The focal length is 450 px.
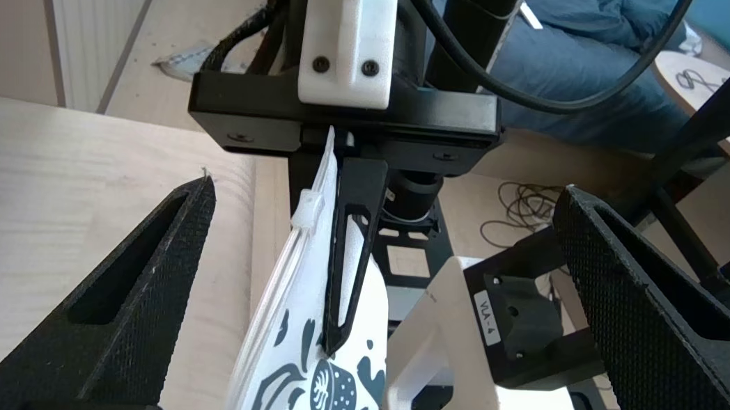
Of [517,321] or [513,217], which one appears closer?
[517,321]

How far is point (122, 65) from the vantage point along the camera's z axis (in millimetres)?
1583

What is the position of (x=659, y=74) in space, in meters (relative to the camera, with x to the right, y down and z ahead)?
(0.758, -0.336, 1.185)

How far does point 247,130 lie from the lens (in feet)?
0.589

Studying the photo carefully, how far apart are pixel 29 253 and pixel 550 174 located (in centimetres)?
193.1

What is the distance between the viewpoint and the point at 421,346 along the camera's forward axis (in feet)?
1.307

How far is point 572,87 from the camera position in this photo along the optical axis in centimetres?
161.7

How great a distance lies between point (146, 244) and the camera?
0.093 meters

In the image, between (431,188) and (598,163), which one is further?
(598,163)

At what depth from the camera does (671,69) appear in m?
1.232

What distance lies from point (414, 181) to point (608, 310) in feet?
1.742

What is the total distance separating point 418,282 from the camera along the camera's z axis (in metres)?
0.615

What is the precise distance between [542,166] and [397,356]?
1.653 metres

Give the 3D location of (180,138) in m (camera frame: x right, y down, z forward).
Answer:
(-0.181, -0.065, 0.441)

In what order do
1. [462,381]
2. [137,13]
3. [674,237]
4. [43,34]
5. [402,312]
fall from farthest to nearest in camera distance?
[137,13] > [402,312] > [43,34] > [462,381] > [674,237]

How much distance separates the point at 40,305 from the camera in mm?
298

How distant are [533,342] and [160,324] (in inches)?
10.22
